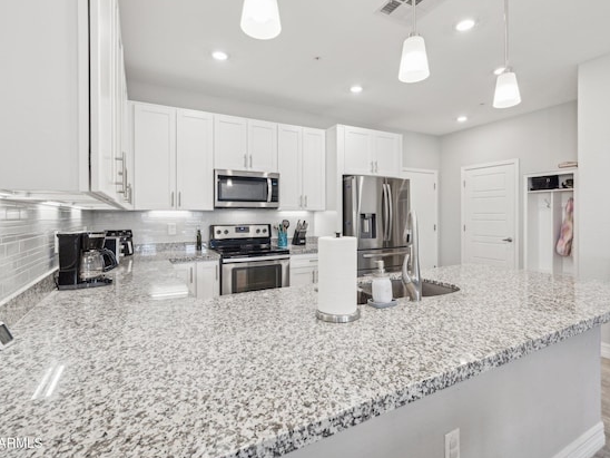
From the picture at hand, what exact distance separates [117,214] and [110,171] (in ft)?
8.38

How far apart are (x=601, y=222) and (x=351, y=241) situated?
2988 mm

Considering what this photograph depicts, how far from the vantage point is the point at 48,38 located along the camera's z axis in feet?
2.75

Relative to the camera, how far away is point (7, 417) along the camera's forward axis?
59 centimetres

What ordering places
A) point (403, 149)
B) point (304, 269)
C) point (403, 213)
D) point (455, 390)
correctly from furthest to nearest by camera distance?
point (403, 149), point (403, 213), point (304, 269), point (455, 390)

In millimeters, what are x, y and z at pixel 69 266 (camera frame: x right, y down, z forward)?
(-1195, 192, 1711)

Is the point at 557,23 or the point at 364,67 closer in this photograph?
the point at 557,23

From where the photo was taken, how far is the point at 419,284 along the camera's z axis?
4.45 feet

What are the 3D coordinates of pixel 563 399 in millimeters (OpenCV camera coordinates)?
(1215, 798, 1481)

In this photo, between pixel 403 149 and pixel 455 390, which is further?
pixel 403 149

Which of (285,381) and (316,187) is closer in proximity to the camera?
(285,381)

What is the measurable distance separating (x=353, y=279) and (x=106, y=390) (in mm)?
681

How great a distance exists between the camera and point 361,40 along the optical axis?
2.54 m

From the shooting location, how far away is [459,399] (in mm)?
1129

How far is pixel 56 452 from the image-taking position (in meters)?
0.50

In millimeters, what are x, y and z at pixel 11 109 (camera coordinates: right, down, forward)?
(-708, -289, 817)

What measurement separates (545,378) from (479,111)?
145 inches

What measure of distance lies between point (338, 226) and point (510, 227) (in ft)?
7.85

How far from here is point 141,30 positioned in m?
2.43

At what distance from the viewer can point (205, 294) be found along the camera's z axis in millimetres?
3086

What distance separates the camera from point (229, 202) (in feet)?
11.5

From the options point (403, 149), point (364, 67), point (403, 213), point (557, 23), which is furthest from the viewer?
point (403, 149)

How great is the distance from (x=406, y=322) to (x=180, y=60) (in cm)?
292
